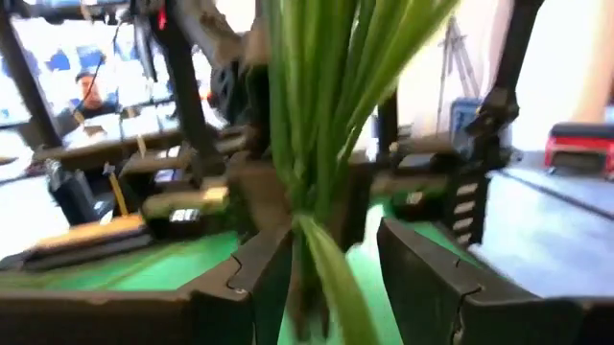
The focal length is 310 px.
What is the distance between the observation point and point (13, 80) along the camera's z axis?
76.1cm

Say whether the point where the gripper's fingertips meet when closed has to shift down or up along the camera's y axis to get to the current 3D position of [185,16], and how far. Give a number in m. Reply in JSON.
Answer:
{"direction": "up", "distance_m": 0.205}

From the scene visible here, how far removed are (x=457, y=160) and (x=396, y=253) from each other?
0.347 feet

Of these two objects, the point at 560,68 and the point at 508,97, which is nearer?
the point at 508,97

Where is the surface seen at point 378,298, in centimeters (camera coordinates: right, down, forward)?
(8.7, 15.5, 39.2)

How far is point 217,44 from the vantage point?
31.6 cm

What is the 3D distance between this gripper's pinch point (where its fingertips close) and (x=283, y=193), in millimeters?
43

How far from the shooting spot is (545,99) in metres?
2.78

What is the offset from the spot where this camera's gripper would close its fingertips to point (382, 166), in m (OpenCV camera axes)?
(0.027, -0.024, 0.049)

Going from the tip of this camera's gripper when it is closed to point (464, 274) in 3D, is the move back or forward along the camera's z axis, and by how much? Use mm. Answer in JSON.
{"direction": "back", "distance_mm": 45}

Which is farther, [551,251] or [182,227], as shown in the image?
[551,251]

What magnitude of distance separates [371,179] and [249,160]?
6.2 cm

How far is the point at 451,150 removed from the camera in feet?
0.55

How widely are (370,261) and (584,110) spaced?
3.17 meters

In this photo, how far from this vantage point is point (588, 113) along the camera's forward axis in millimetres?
2593

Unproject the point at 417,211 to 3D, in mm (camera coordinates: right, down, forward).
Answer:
(70, 23, 201)

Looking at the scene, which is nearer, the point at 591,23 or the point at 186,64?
the point at 186,64

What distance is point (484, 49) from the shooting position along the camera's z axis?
305.0 centimetres

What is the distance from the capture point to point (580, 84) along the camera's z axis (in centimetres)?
256.3

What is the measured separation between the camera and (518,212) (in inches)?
84.00

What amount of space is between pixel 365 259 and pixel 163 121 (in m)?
0.79

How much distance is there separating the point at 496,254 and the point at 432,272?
2.03m

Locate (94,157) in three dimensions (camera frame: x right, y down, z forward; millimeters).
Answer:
(-580, -49, 828)

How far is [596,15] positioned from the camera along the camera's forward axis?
235.6 cm

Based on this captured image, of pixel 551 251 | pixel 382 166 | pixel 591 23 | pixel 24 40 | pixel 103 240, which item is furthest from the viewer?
pixel 591 23

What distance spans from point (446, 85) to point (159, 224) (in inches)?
144.84

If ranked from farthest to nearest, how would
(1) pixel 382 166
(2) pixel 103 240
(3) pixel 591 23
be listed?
(3) pixel 591 23 → (2) pixel 103 240 → (1) pixel 382 166
